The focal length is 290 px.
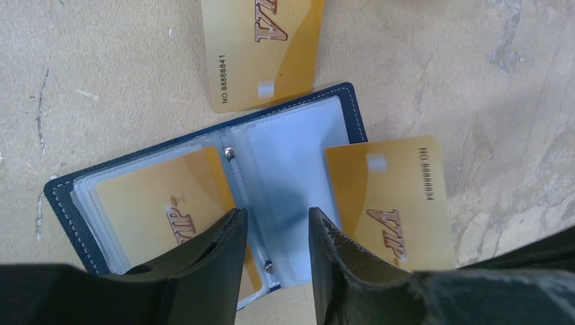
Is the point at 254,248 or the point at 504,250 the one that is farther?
the point at 504,250

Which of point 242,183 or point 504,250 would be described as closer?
point 242,183

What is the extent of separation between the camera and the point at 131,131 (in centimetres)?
13.6

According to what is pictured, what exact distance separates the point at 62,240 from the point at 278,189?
0.343ft

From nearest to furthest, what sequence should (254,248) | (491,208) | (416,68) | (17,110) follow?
(17,110) → (254,248) → (416,68) → (491,208)

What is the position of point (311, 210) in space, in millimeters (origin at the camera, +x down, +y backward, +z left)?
(22, -143, -10)

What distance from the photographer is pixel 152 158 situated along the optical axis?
136 millimetres

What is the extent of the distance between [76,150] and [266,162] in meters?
0.087

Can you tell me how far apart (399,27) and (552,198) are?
21.7 cm

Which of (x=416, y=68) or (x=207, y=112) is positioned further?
(x=416, y=68)

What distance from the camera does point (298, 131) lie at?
0.157 meters

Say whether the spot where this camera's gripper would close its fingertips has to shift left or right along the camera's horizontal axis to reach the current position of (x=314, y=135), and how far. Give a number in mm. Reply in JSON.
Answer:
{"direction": "right", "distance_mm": 20}

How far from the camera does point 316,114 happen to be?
16.1 centimetres

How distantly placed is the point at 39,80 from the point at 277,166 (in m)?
0.111

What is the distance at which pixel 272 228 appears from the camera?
0.529 feet

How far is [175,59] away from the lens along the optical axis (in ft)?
0.453

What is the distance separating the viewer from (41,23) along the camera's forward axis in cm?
11.9

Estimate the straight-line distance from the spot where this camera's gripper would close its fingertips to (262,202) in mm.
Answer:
13

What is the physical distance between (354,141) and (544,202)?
0.680 ft

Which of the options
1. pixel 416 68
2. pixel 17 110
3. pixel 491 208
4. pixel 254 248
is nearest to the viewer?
pixel 17 110

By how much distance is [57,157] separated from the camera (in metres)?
0.128

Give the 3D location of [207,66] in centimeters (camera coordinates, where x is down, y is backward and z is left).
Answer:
(-4.9, -14.3, 4.2)

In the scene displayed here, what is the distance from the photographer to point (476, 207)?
0.225 meters

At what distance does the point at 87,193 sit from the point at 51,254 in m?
0.034

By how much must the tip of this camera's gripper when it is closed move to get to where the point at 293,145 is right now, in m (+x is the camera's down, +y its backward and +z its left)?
(-0.036, -0.009, -0.009)

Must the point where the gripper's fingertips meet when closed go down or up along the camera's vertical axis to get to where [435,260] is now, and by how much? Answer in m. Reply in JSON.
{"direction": "down", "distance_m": 0.021}

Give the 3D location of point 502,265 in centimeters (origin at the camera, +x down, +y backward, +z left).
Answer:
(4.3, -12.4, -9.0)
